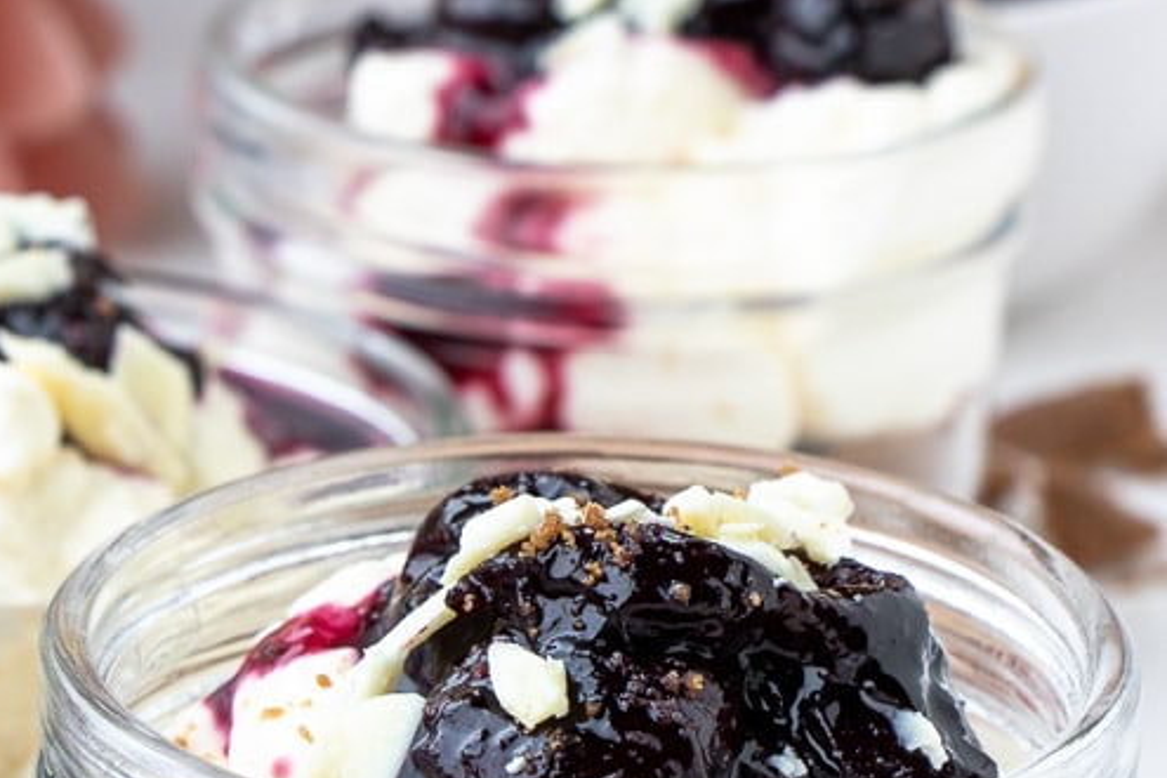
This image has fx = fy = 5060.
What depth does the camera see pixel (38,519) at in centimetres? 55.9 cm
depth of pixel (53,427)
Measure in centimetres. 56.3 cm
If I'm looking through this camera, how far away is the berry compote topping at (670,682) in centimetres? 45.3 cm
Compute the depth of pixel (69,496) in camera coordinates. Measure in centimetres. 56.3 cm
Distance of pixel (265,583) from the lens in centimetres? 51.7 cm
